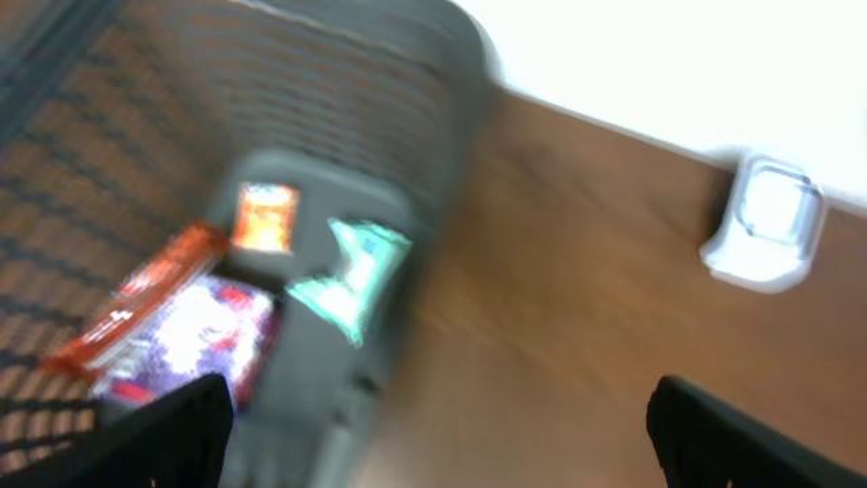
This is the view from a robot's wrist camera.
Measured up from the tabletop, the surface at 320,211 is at three centimetres.
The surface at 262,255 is four centimetres above the tabletop.
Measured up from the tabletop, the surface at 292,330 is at three centimetres.
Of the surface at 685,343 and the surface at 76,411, the surface at 76,411 is higher.
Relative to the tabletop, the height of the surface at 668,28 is sixteen centimetres.
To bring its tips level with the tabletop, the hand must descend forty-one centimetres.
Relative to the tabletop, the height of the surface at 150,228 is eleven centimetres.
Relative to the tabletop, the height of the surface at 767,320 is zero centimetres.
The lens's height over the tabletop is fifty-one centimetres.
